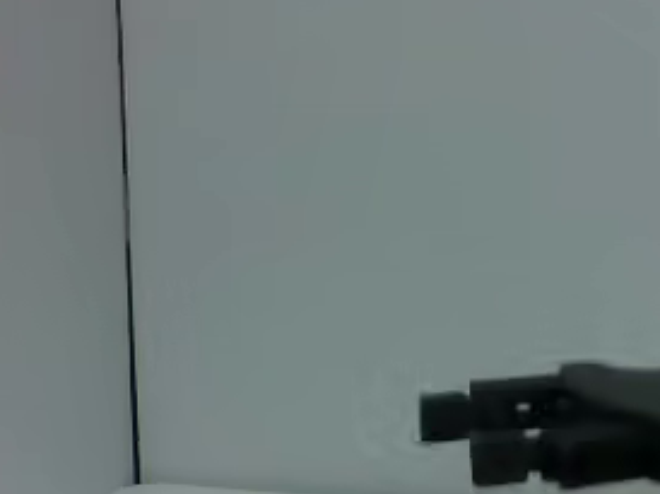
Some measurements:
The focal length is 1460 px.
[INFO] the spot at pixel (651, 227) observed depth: 0.853 metres.
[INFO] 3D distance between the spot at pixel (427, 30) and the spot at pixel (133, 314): 0.267 metres.
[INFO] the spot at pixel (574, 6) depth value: 0.848 metres.
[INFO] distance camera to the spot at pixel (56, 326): 0.862 metres.
